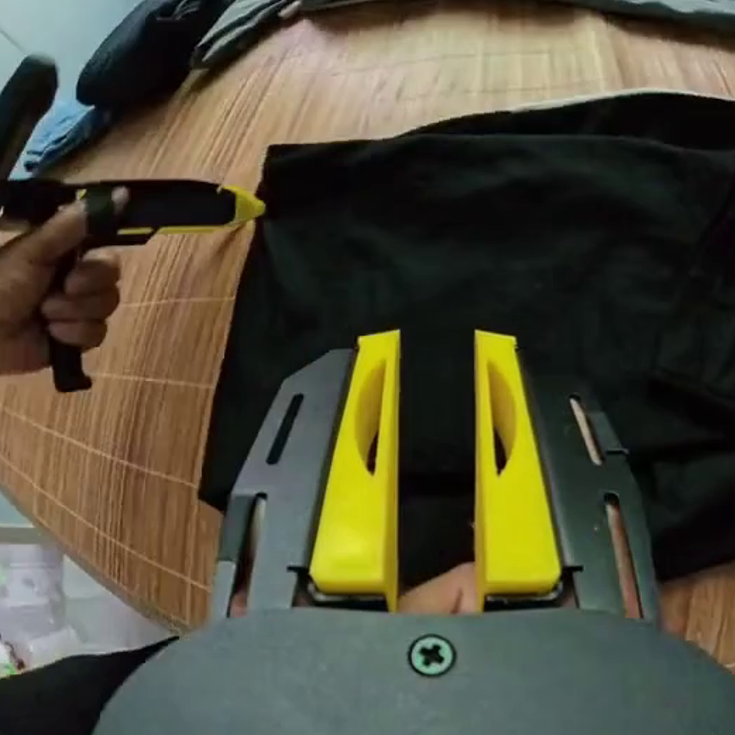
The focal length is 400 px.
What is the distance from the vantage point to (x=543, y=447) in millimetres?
77

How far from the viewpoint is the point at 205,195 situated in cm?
21.7

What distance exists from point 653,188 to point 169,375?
0.328 m

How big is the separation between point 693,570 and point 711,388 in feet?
0.275

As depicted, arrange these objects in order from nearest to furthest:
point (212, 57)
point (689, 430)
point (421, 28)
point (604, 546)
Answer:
1. point (604, 546)
2. point (689, 430)
3. point (421, 28)
4. point (212, 57)

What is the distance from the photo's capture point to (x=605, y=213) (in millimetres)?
164

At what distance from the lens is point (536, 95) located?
219mm

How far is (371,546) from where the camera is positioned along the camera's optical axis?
0.066 metres

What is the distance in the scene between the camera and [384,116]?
0.858 feet

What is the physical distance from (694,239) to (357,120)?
0.247 metres

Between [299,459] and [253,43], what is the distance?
1.714 feet

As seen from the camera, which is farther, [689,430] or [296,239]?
[296,239]

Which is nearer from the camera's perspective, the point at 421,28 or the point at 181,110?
the point at 421,28

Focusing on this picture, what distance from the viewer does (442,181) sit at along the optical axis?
0.207 meters

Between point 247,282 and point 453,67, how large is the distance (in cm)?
22.9

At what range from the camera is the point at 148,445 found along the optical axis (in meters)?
0.268

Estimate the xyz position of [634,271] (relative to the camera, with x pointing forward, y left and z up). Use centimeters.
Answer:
(15.6, -12.5, 4.6)

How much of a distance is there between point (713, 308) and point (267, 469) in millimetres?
196

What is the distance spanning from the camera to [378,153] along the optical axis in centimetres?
22.3

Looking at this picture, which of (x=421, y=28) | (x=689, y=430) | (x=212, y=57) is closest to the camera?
(x=689, y=430)

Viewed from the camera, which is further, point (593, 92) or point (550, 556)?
point (593, 92)

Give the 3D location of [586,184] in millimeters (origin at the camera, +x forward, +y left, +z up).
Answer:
(170, -110, 96)

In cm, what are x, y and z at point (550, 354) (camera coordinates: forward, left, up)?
(16.9, -8.4, 0.6)
